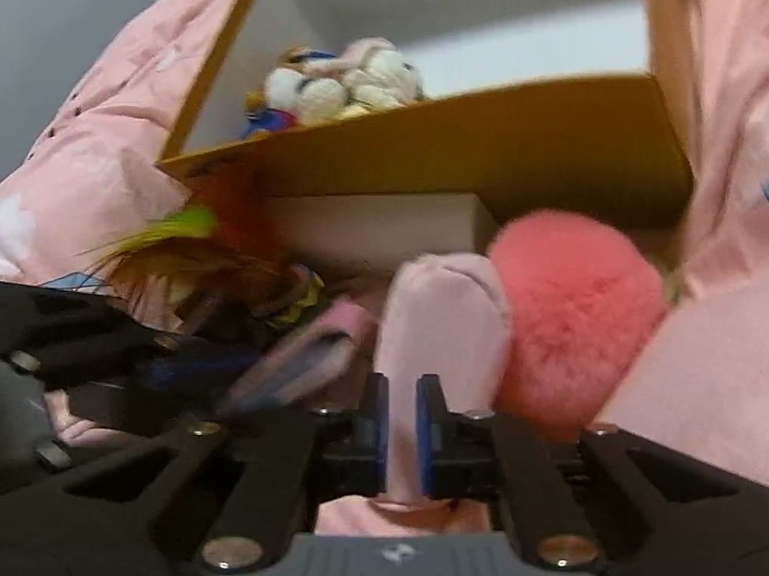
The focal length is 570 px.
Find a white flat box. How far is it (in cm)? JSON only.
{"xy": [374, 227], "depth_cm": 29.6}
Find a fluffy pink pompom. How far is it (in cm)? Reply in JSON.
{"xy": [572, 311], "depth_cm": 18.8}
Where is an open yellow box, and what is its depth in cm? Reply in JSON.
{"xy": [450, 144], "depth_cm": 23.8}
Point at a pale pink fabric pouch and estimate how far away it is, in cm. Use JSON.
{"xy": [442, 342], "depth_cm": 16.0}
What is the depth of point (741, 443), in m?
0.102
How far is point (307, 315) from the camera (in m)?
0.312
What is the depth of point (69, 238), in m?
0.345
